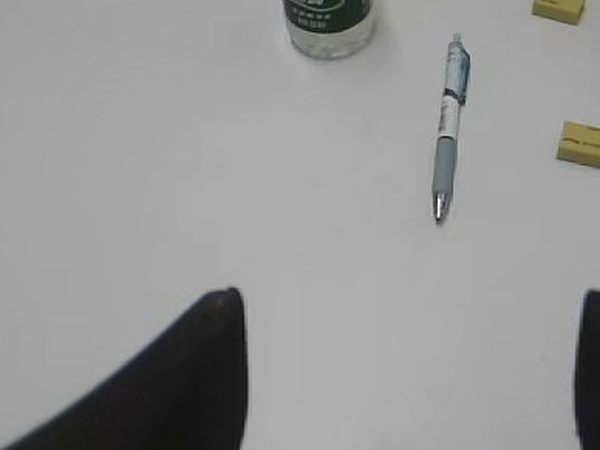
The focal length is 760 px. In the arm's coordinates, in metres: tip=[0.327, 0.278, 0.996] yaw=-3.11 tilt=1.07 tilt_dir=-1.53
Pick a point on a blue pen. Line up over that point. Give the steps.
Blue pen: at (449, 129)
Going straight down, the gripper lands: below the picture
Gap right in the picture: about 0.026 m
Gap up in the picture: about 0.248 m
Picture right, in the arm's axes = (cos(yaw), sin(yaw)) = (cos(-3.11), sin(-3.11)) = (-1.000, -0.032)
Picture up, in the arm's axes = (-sin(yaw), cos(yaw)) = (0.032, -1.000)
Move = gap right * picture right + gap up * picture up = 0.026 * (-1.000, -0.032) + 0.248 * (0.032, -1.000) = (-0.018, -0.249) m
Goal = tip + move = (0.327, 0.278) + (-0.018, -0.249) = (0.309, 0.029) m
Length of the move = sqrt((-0.018)^2 + (-0.249)^2) = 0.250 m
Lined up to begin with (within 0.02 m)? 0.250 >= 0.02, so no
